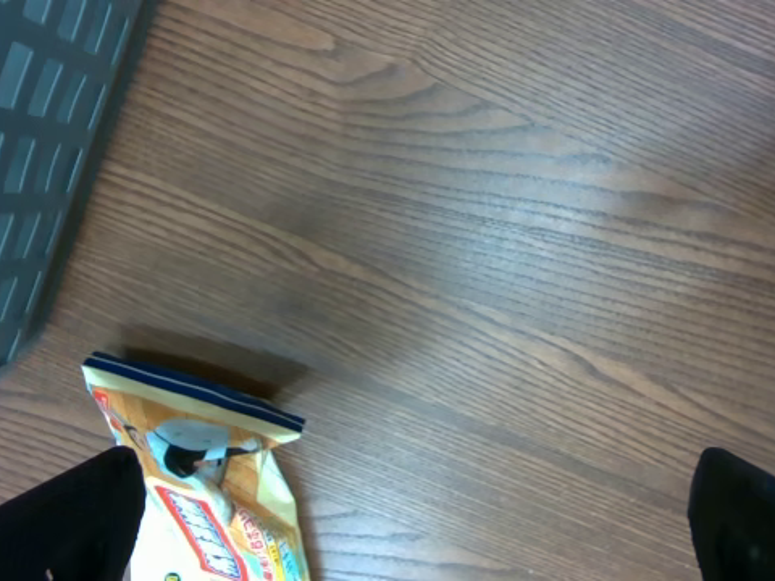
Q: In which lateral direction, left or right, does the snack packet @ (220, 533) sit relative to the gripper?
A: I'm going with left.
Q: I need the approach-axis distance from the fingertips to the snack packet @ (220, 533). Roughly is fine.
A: 14 centimeters ahead.
